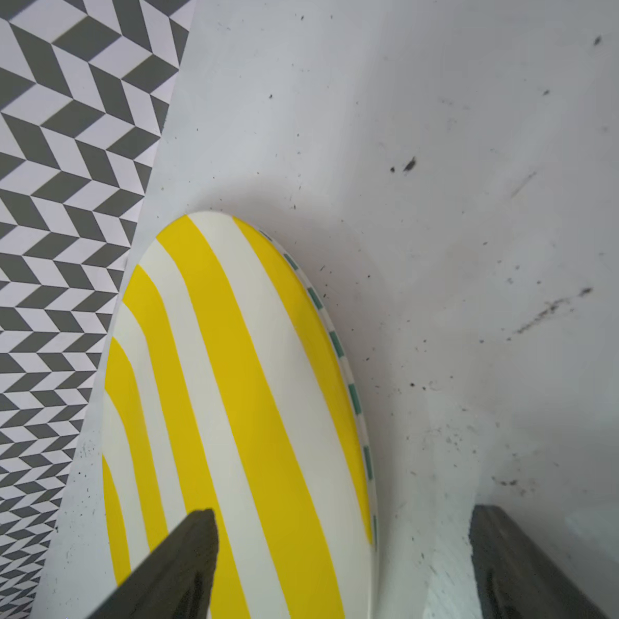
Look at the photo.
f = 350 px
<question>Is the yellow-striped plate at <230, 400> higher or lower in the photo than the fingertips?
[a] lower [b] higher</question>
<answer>b</answer>
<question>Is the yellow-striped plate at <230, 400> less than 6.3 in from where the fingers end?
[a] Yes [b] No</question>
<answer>a</answer>
